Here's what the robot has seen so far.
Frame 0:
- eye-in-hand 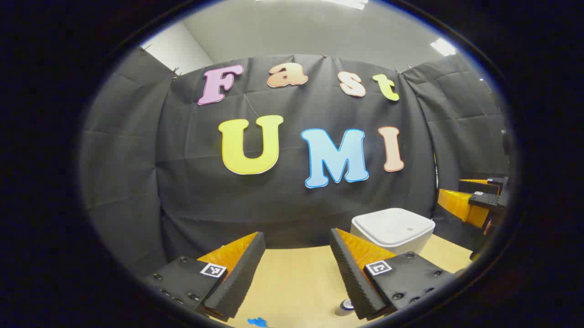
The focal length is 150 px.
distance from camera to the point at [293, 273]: 46.1cm
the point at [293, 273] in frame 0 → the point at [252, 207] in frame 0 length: 43.9cm
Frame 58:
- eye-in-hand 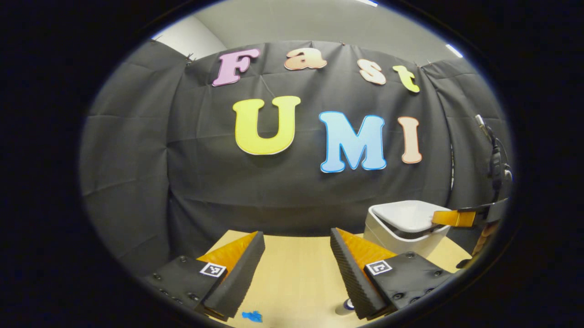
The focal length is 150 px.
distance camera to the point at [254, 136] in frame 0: 75.5cm
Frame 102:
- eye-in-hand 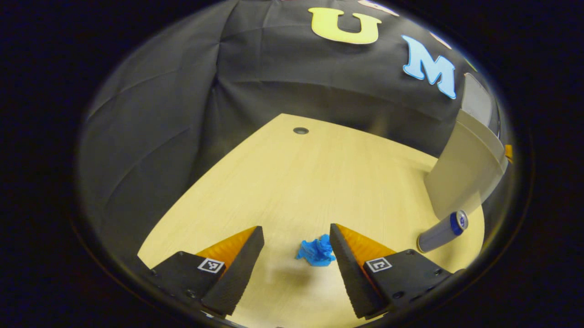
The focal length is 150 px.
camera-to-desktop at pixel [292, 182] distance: 36.2cm
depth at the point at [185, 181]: 101.1cm
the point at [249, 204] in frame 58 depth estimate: 81.9cm
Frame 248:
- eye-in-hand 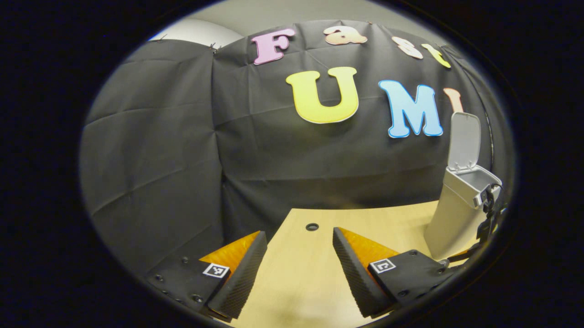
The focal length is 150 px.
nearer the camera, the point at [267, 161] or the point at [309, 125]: the point at [309, 125]
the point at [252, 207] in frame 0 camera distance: 74.1cm
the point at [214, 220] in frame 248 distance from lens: 102.0cm
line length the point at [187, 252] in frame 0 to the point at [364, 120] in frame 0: 164.9cm
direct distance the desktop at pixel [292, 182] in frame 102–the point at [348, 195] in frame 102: 14.6cm
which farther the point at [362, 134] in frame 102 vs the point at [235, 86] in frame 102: the point at [235, 86] in frame 102
